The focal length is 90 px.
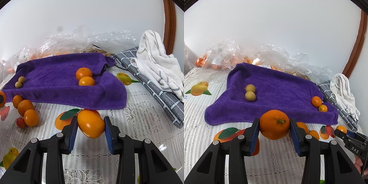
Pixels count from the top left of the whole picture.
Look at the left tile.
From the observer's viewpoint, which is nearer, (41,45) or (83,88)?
(83,88)

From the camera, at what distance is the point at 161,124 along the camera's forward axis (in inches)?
4.87

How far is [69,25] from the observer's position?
323 millimetres

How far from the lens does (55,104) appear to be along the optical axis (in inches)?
6.85

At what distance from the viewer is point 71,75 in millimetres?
246

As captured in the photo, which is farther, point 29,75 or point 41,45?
point 41,45

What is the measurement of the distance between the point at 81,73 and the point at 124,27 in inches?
13.86

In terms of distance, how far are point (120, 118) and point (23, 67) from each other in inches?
15.33

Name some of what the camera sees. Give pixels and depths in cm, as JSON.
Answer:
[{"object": "small red fruit", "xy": [21, 123], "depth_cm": 11.8}, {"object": "smooth oval orange", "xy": [91, 124], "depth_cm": 9.5}]

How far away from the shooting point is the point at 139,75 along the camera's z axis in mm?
206

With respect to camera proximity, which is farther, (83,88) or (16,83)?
(16,83)

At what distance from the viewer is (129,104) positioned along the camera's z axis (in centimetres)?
16.8

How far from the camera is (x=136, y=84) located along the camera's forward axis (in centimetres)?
21.9

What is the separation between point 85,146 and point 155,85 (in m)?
0.202

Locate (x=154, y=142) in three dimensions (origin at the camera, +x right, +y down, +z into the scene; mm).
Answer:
(108, 84, 101)

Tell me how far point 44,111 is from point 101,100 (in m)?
0.119

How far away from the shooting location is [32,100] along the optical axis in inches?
6.86

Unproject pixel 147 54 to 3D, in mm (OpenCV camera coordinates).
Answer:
(201, -139, 253)
